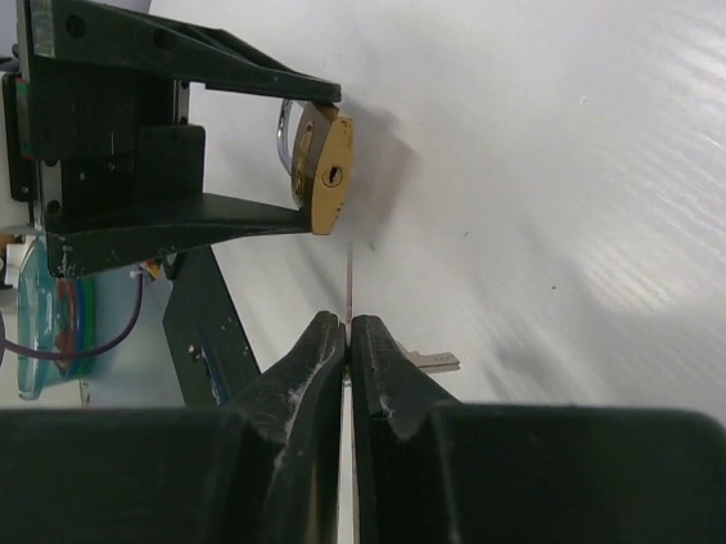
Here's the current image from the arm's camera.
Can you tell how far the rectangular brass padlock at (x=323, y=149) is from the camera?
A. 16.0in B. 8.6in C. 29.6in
B
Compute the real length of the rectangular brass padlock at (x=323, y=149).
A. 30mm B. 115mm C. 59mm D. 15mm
C
